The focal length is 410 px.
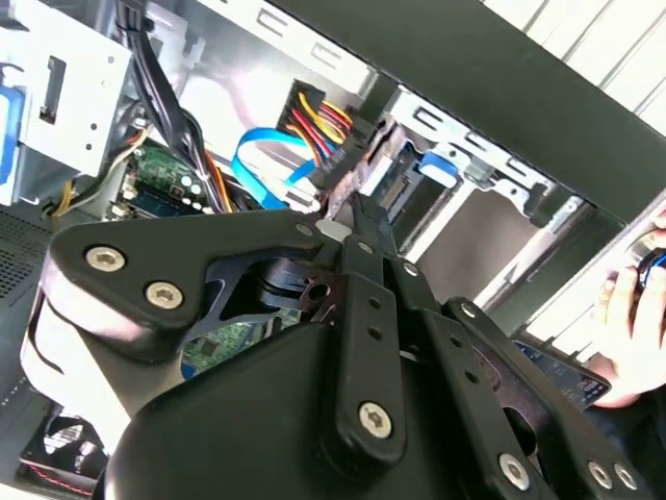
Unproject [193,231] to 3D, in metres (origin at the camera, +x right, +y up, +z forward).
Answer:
(-0.031, 0.003, 0.092)

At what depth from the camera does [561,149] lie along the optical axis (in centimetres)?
16.4

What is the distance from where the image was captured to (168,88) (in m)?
0.205

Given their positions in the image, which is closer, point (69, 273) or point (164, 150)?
point (69, 273)

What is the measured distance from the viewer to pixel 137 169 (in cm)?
33.9

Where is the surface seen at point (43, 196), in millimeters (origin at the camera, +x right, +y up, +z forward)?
(-150, 26, 213)

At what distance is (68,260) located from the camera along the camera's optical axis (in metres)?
0.069

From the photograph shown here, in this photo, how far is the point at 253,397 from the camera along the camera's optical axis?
0.222 feet

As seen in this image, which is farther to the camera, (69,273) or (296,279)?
(296,279)

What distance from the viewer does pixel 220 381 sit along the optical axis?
67 millimetres

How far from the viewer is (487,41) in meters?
0.145

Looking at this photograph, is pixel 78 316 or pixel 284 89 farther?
pixel 284 89

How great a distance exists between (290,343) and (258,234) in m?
0.032

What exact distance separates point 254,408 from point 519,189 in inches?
6.53

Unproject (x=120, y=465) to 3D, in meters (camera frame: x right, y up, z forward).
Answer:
(-0.027, -0.028, 0.052)

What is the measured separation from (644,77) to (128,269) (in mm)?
391

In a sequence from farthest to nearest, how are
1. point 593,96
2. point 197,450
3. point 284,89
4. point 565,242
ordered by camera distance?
point 284,89
point 565,242
point 593,96
point 197,450

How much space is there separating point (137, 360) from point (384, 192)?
15.4 cm

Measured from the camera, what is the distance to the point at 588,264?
191 millimetres

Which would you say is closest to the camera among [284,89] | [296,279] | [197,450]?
[197,450]

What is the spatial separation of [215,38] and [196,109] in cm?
5.7

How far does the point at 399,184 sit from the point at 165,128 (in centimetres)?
13.0

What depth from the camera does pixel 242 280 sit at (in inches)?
4.41
